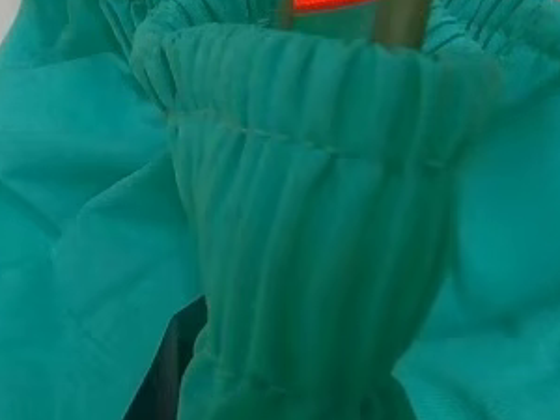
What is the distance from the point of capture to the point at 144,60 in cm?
6.7

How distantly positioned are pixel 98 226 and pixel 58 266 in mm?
12

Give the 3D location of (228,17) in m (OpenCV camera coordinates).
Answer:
(-0.006, -0.020, 0.078)

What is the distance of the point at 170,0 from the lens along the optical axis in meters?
0.07

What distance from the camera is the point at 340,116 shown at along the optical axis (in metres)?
0.05

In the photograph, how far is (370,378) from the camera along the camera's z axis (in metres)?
0.06

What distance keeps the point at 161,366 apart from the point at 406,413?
0.03 metres

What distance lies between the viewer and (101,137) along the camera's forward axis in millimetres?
133

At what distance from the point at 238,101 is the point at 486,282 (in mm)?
82

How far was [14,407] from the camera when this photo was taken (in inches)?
4.71

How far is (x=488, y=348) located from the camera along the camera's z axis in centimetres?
12.5

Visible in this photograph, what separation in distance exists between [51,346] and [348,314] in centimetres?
8.3

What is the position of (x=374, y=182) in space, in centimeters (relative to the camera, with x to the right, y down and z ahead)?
(0.7, -0.2, 5.4)

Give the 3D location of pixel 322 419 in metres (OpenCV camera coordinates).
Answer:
(0.003, 0.016, 0.056)

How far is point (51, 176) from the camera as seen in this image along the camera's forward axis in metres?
0.13

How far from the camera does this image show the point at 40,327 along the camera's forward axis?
12.5 cm
